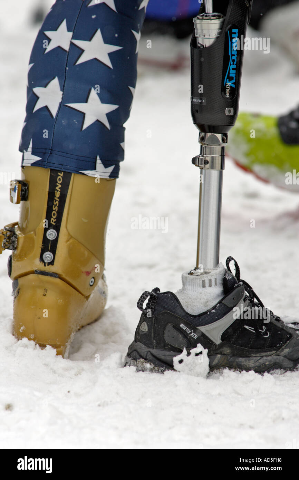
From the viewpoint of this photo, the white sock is 1144 millimeters away.
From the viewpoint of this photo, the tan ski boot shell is 1156 millimeters away.
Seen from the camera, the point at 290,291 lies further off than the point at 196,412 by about 519 millimeters.
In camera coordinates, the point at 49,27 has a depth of 1196 millimeters.
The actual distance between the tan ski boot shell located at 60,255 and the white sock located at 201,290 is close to 231 millimeters.
